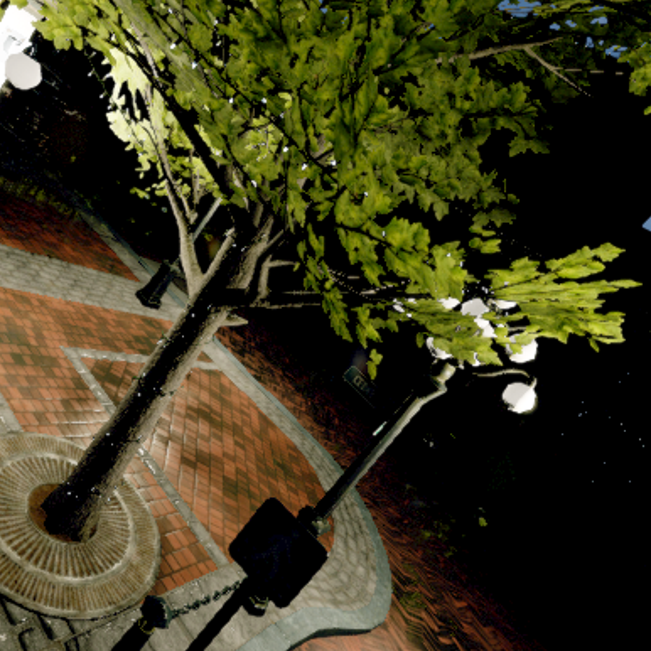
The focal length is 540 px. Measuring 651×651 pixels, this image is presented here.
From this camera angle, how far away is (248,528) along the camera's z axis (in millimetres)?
2714

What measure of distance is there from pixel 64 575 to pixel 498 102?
4.19 metres

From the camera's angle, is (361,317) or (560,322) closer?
(361,317)

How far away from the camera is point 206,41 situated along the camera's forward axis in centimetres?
248

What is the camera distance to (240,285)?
3.85 meters

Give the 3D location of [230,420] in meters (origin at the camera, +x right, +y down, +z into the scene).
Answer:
(-1.44, 1.38, 7.92)

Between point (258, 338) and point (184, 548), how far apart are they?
8.24 meters

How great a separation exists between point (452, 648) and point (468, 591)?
194cm

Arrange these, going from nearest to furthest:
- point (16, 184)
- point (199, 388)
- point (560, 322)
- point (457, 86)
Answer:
1. point (457, 86)
2. point (560, 322)
3. point (199, 388)
4. point (16, 184)

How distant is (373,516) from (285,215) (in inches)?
287

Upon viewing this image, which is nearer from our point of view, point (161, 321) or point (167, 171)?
point (167, 171)

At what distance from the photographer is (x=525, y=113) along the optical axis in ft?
8.65

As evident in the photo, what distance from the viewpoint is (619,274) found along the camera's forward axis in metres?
21.4

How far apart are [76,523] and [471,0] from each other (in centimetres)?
438

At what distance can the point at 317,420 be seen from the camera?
10947mm

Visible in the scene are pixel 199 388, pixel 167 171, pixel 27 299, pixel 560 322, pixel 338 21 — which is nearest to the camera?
pixel 338 21

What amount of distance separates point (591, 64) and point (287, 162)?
329 cm

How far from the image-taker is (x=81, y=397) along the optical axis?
5885 mm

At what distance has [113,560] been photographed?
432cm

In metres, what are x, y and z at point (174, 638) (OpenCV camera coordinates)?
(-1.17, 2.37, 4.15)

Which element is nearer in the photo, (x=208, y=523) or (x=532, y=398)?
(x=532, y=398)

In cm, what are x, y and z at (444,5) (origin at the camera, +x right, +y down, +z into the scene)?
(39, -107, 180)

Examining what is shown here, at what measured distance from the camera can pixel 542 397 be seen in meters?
22.2
